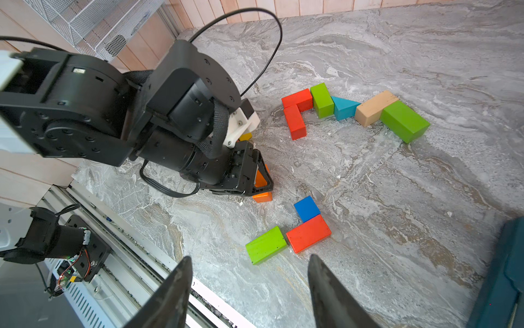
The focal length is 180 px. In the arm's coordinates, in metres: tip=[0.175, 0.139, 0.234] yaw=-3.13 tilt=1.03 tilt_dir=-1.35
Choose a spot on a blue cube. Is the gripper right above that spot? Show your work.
Blue cube: at (308, 211)
Spot straight below the gripper: (302, 273)
Offset right in the picture ≈ 0.023 m
Offset up in the picture ≈ 0.079 m
Picture right, in the arm's axes = (cos(yaw), sin(yaw)) = (cos(-3.13), sin(-3.13)) = (-1.000, -0.012)
Picture up, in the arm's axes = (-sin(yaw), cos(yaw)) = (0.012, -1.000)
Move = offset right × picture right + offset up × picture up = 0.023 × (-1.000, -0.012) + 0.079 × (0.012, -1.000) = (-0.022, -0.079) m
Target = tip + move = (0.175, 0.139) + (-0.022, -0.079) = (0.153, 0.060) m
Distance to move = √((-0.022)² + (-0.079)²) = 0.082 m
Lined up (within 0.02 m)? 0.082 ≥ 0.02, so no
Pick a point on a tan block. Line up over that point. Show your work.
Tan block: at (368, 112)
Spot straight below the gripper: (302, 273)
Offset right in the picture ≈ 0.149 m
Offset up in the picture ≈ 0.229 m
Picture right, in the arm's axes = (cos(yaw), sin(yaw)) = (cos(-3.13), sin(-3.13)) = (-1.000, -0.012)
Picture up, in the arm's axes = (-sin(yaw), cos(yaw)) = (0.012, -1.000)
Move = offset right × picture right + offset up × picture up = 0.149 × (-1.000, -0.012) + 0.229 × (0.012, -1.000) = (-0.146, -0.231) m
Target = tip + move = (0.175, 0.139) + (-0.146, -0.231) = (0.029, -0.092) m
Distance to move = √((-0.146)² + (-0.231)²) = 0.273 m
Lined up to begin with (within 0.02 m)? 0.273 ≥ 0.02, so no
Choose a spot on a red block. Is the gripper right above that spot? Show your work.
Red block: at (301, 98)
Spot straight below the gripper: (302, 273)
Offset right in the picture ≈ 0.041 m
Offset up in the picture ≈ 0.298 m
Picture right, in the arm's axes = (cos(yaw), sin(yaw)) = (cos(-3.13), sin(-3.13)) = (-1.000, -0.012)
Picture up, in the arm's axes = (-sin(yaw), cos(yaw)) = (0.012, -1.000)
Move = offset right × picture right + offset up × picture up = 0.041 × (-1.000, -0.012) + 0.298 × (0.012, -1.000) = (-0.037, -0.298) m
Target = tip + move = (0.175, 0.139) + (-0.037, -0.298) = (0.138, -0.159) m
Distance to move = √((-0.037)² + (-0.298)²) = 0.300 m
Lined up (within 0.02 m)? 0.300 ≥ 0.02, so no
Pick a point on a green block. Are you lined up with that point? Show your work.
Green block: at (406, 123)
Spot straight below the gripper: (302, 273)
Offset right in the picture ≈ 0.192 m
Offset up in the picture ≈ 0.193 m
Picture right, in the arm's axes = (cos(yaw), sin(yaw)) = (cos(-3.13), sin(-3.13)) = (-1.000, -0.012)
Picture up, in the arm's axes = (-sin(yaw), cos(yaw)) = (0.012, -1.000)
Move = offset right × picture right + offset up × picture up = 0.192 × (-1.000, -0.012) + 0.193 × (0.012, -1.000) = (-0.190, -0.195) m
Target = tip + move = (0.175, 0.139) + (-0.190, -0.195) = (-0.015, -0.056) m
Distance to move = √((-0.190)² + (-0.195)²) = 0.272 m
Lined up (within 0.02 m)? 0.272 ≥ 0.02, so no
